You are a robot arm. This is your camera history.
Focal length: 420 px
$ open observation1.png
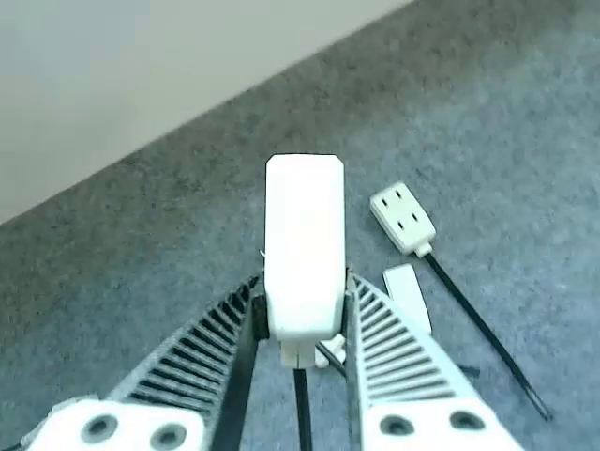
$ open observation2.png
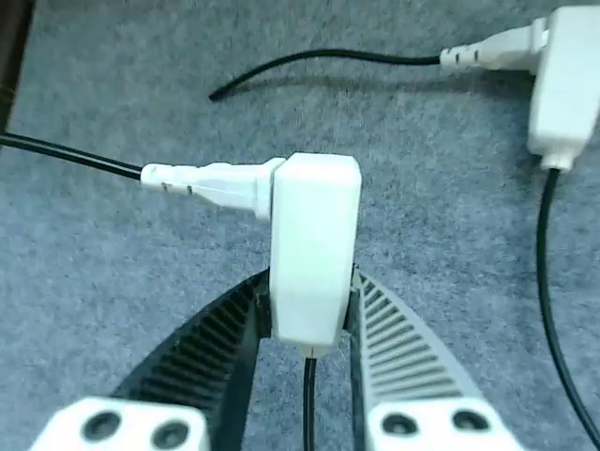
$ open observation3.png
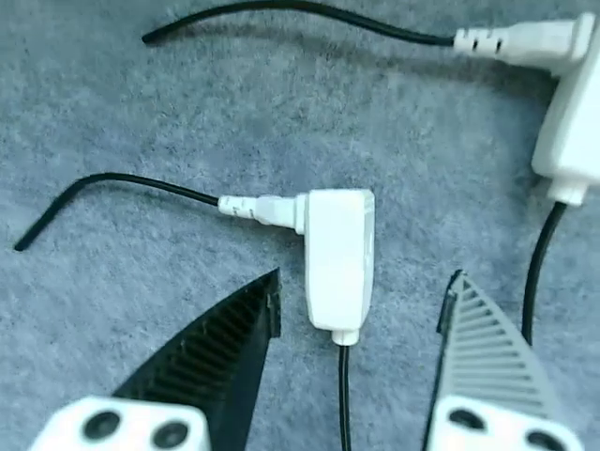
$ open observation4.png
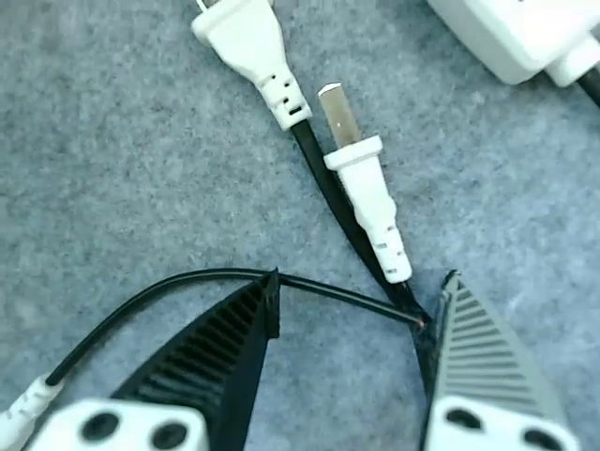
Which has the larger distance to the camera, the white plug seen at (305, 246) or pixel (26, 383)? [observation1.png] Pixel (26, 383).
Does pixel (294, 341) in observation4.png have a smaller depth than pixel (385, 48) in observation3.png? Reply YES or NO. YES.
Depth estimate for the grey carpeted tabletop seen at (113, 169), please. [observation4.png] 5.3 in.
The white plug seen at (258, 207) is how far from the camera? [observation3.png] 6.0 in.
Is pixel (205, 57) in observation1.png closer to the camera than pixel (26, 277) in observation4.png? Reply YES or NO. NO.
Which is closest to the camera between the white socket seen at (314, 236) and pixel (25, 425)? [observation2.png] The white socket seen at (314, 236).
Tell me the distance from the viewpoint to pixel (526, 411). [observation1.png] 10.7 in.
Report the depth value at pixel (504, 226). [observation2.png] 6.9 in.
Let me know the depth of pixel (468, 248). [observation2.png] 7.0 in.
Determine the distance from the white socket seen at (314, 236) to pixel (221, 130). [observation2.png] 5.9 in.
